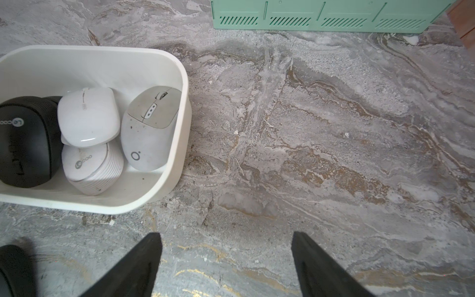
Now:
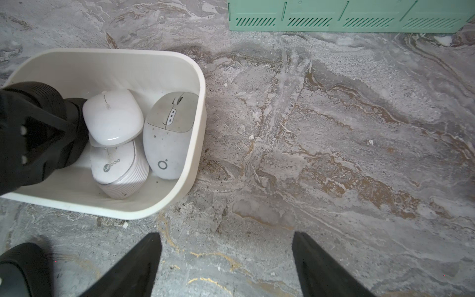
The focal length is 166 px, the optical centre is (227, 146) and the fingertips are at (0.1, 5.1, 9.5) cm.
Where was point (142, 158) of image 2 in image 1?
[117, 152]
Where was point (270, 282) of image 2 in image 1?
[254, 269]
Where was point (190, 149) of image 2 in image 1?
[173, 144]
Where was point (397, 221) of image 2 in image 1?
[369, 206]
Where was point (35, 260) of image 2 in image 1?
[17, 262]
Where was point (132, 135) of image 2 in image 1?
[109, 137]
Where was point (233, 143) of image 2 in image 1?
[218, 139]
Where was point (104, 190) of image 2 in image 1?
[76, 187]
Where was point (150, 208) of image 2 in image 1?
[133, 202]
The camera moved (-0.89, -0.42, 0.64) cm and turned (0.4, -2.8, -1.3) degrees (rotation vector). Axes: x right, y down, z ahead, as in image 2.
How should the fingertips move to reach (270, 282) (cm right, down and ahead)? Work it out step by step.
In image 1: (254, 269)
Lens distortion: small
Corrected for the turn = (254, 269) rotated by (-0.4, 2.8, 1.3) degrees = (260, 273)
Parallax in x = 260 − 270 = -10 px
Pixels from centre = 260 − 227 = 33 px
Depth = (focal length × move right − pixels from centre × move ahead) ÷ parallax = (166 × (-0.89) − 33 × 0.64) ÷ (-10) = (-147.74 − 21.12) ÷ (-10) = -168.86 ÷ (-10) = 16.9 cm
Right of the camera ≈ 4.4 cm
Down from the camera ≈ 13.0 cm
Offset = (right, down, depth) − fingertips = (4.4, 13.0, 16.9) − (0.1, 5.1, 9.5) = (4.3, 7.9, 7.4) cm
Between the fingers? no
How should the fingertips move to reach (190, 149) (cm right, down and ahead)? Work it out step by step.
In image 1: (173, 144)
Lens distortion: small
Corrected for the turn = (173, 144) rotated by (-0.4, 2.8, 1.3) degrees = (182, 144)
Parallax in x = 182 − 190 = -8 px, too small to triangulate
Depth ≈ 14.8 cm
Right of the camera = (x − centre x) × depth ÷ focal length = (190 − 227) × 14.8 ÷ 166 = -3.3 cm
Down from the camera = (y − centre y) × depth ÷ focal length = (149 − 146) × 14.8 ÷ 166 = 0.3 cm
Offset = (right, down, depth) − fingertips = (-3.3, 0.3, 14.8) − (0.1, 5.1, 9.5) = (-3.4, -4.8, 5.3) cm
Between the fingers? no
